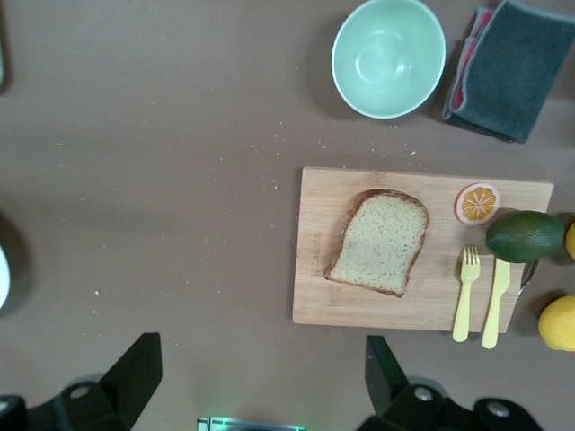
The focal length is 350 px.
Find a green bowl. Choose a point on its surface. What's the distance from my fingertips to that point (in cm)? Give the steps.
Where the fingertips would meet: at (266, 343), depth ~ 16.4 cm
Green bowl: at (388, 54), depth ~ 39.7 cm
Forward = object depth - fingertip depth = 39.7 - 16.4 = 23.3 cm
Right of the fingertips ~ 12.4 cm
Down from the fingertips ~ -24.7 cm
Straight-line distance = sqrt(forward**2 + right**2 + down**2) = sqrt(23.3**2 + 12.4**2 + (-24.7)**2) = 36.1 cm
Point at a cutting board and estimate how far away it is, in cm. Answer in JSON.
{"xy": [322, 301], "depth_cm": 51.3}
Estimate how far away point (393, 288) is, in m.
0.49
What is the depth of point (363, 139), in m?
0.45
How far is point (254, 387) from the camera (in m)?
0.59
